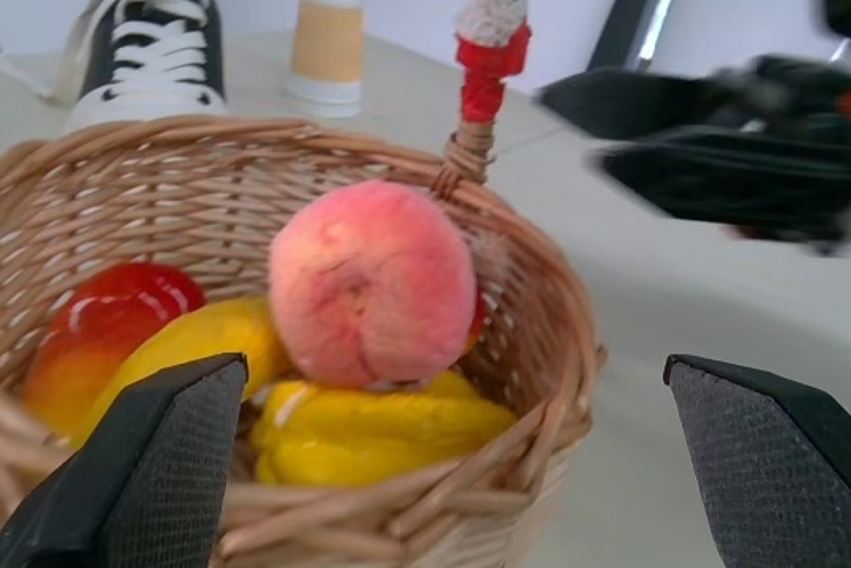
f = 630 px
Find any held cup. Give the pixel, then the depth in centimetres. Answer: no held cup in view
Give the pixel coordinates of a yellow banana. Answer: (370, 426)
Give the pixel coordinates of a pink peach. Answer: (372, 284)
